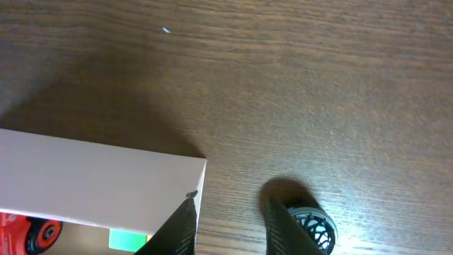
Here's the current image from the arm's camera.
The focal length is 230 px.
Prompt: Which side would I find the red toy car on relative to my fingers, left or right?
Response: Going by the photo, left.

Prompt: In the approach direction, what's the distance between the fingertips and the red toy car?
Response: About 5.0 centimeters, forward only.

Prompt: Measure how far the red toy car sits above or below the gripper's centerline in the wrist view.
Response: Should be 7.4 centimeters down.

